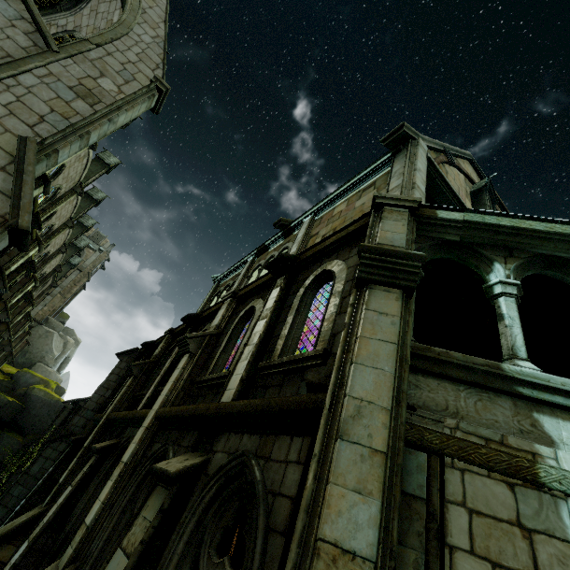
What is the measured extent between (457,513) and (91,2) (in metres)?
19.3

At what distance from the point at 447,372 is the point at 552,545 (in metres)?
1.43

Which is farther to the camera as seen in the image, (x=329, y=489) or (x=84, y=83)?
(x=84, y=83)

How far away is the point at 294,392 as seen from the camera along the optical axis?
13.2 ft

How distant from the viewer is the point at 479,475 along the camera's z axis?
8.36 ft

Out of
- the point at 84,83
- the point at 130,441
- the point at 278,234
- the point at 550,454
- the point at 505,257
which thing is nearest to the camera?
the point at 550,454

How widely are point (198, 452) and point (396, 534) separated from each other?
3.21 meters

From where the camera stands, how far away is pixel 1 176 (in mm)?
6214

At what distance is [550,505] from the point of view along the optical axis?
240 centimetres

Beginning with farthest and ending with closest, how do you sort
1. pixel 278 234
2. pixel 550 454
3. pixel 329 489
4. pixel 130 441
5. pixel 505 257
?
pixel 278 234, pixel 130 441, pixel 505 257, pixel 550 454, pixel 329 489

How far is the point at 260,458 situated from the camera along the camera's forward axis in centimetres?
338

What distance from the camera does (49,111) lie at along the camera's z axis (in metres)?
7.26

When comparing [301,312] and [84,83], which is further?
[84,83]

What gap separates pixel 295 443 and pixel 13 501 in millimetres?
14885

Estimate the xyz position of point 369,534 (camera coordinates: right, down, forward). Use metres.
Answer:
(0.59, 1.71, 2.08)

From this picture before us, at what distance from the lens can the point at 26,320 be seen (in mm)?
29006

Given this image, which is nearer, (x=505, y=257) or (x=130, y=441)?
(x=505, y=257)

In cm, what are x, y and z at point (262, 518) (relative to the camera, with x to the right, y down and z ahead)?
(-20, 210, 273)

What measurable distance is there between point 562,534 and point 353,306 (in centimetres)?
241

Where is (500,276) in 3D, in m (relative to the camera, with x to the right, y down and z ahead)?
(3.14, -0.13, 4.34)

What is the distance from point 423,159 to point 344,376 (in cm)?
842

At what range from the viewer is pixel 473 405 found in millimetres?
3110

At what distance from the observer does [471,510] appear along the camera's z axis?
240 cm
